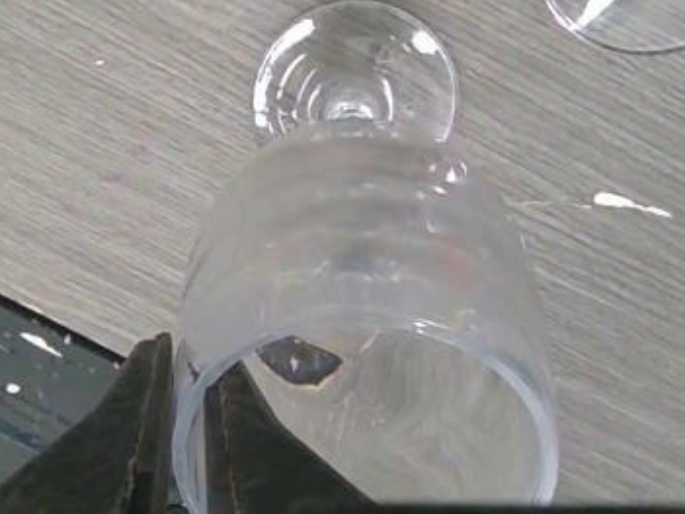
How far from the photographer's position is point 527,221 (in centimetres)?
30.7

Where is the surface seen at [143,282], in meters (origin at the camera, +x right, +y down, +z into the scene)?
(-0.078, 0.010, 0.322)

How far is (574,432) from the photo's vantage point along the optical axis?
0.348 meters

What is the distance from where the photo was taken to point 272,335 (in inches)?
5.10

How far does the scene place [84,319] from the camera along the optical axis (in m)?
0.330

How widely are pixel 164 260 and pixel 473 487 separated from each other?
189mm

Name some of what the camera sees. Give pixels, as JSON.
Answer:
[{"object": "clear wine glass", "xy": [358, 286]}]

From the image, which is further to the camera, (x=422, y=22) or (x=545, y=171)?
(x=545, y=171)

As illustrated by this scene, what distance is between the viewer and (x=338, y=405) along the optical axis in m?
0.166

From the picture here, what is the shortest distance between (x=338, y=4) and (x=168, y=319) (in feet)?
0.447

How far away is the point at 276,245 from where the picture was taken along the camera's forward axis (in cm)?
14.6

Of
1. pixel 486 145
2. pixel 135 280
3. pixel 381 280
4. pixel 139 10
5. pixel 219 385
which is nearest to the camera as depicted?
pixel 219 385

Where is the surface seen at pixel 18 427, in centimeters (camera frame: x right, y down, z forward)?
(-14.3, 7.5, 35.5)

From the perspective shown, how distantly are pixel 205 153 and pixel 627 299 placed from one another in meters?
0.160

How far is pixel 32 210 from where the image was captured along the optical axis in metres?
0.309

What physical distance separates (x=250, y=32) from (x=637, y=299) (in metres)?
0.167

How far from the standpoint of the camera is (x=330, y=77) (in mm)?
285

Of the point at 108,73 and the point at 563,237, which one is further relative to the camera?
the point at 563,237
